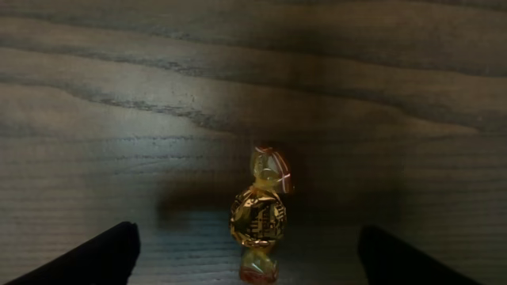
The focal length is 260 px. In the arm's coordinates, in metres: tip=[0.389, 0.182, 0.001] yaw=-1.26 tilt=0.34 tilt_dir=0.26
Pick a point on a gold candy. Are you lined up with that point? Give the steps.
Gold candy: at (260, 214)
Spot straight below the gripper: (252, 224)
Error right in the picture ≈ 0.002 m
Error up in the picture ≈ 0.004 m
Picture right, in the arm's axes = (cos(yaw), sin(yaw)) = (cos(-1.26), sin(-1.26)) = (0.306, -0.952)
Picture up, in the arm's axes = (-sin(yaw), cos(yaw)) = (0.952, 0.306)
Move = error right × picture right + error up × picture up = 0.002 × (0.306, -0.952) + 0.004 × (0.952, 0.306) = (0.004, -0.001) m
New position = tip + move = (0.389, 0.182) + (0.004, -0.001) = (0.393, 0.181) m
Length of the move = √(0.004² + (-0.001)²) = 0.004 m
Lined up (within 0.02 m)? 0.004 < 0.02, so yes
